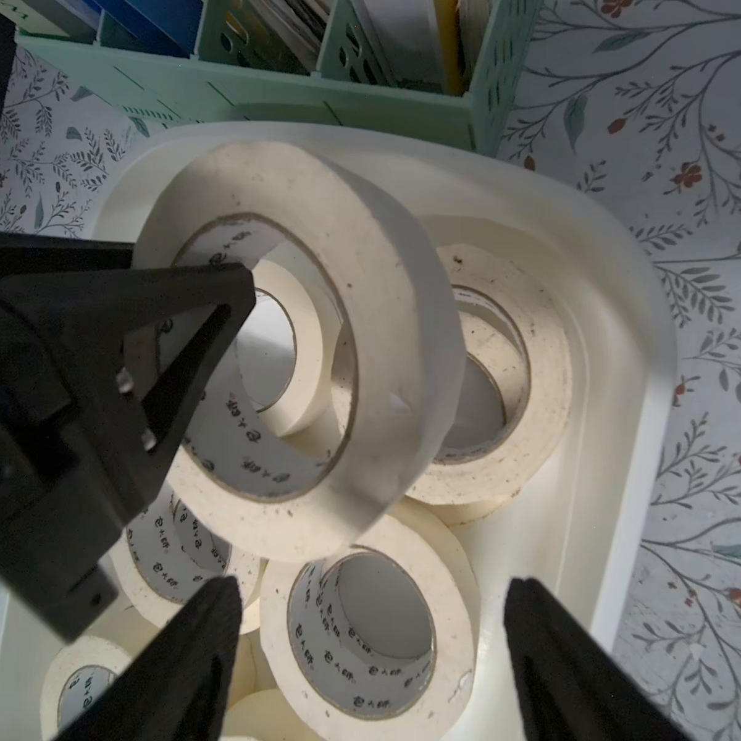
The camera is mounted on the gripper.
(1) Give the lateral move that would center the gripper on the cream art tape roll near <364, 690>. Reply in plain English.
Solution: I'd say 0.9cm to the left.
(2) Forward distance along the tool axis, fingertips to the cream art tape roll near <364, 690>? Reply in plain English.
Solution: Around 6.3cm forward.
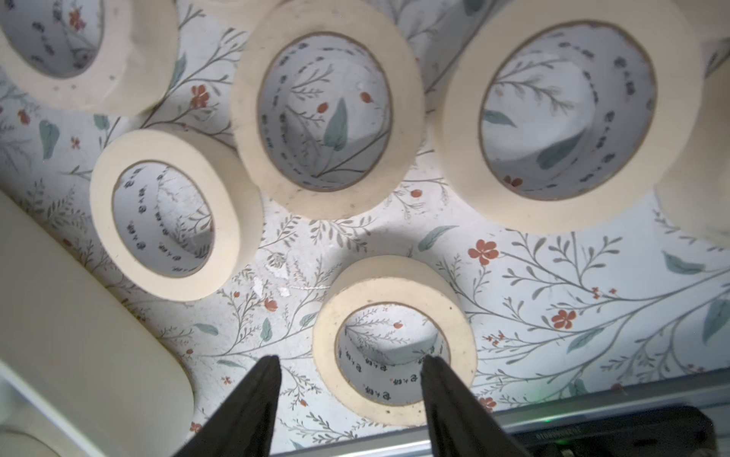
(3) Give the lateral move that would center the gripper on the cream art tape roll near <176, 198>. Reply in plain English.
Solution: I'd say 15.5cm to the left.
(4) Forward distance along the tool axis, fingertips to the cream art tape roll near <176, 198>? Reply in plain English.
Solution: Around 14.1cm forward.
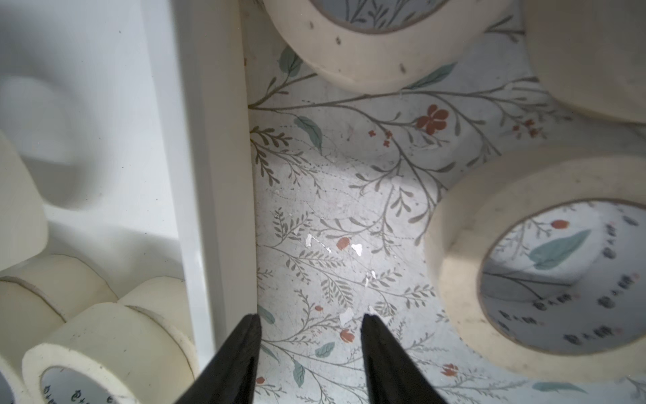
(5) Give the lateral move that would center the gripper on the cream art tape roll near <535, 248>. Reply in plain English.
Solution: I'd say 13.6cm to the right.
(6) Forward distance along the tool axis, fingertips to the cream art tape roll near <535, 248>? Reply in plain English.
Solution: Around 5.1cm forward.
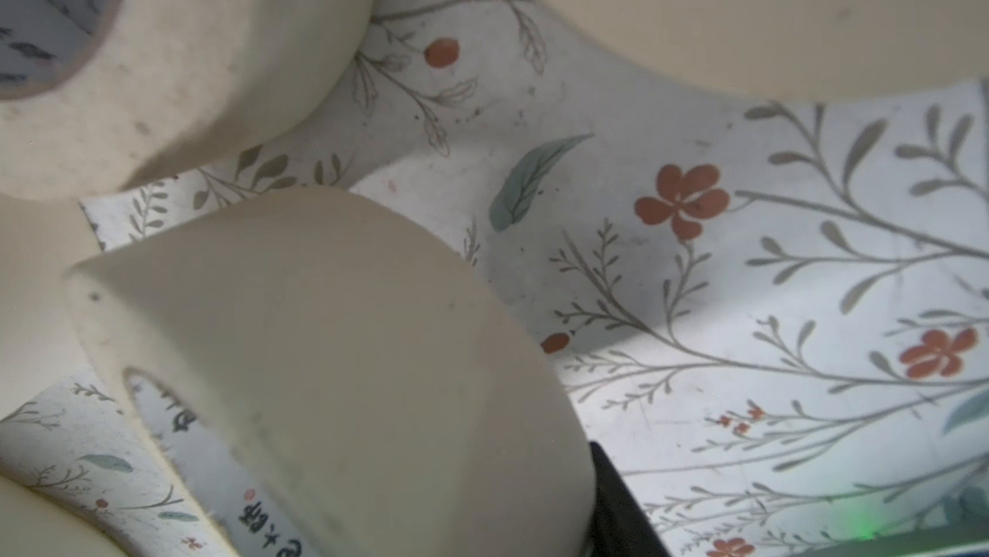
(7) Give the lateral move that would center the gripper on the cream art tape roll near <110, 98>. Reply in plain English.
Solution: I'd say 6.9cm to the left.
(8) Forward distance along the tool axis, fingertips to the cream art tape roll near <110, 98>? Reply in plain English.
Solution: Around 0.7cm forward.
